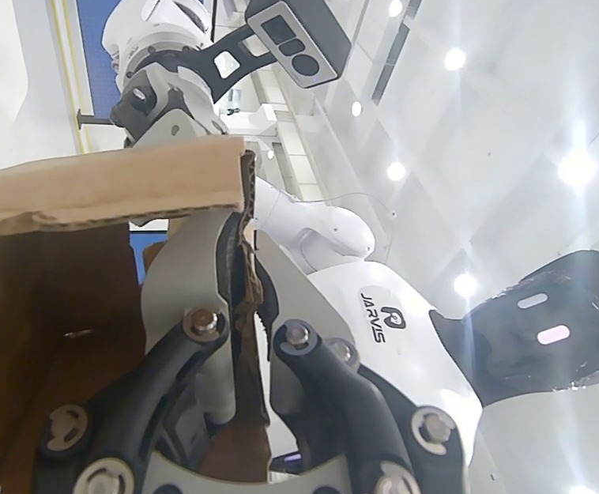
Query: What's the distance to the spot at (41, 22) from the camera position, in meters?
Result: 2.122 m.
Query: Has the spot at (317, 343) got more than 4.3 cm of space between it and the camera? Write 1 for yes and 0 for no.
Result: 1
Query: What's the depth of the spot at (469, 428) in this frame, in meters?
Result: The camera is 0.504 m from the spot at (469, 428).
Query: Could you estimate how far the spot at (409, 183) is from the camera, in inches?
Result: Roughly 213.3 in.
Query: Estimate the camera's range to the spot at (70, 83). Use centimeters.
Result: 276.4 cm or so.
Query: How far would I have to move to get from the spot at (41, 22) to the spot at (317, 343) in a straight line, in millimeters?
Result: approx 2990 mm
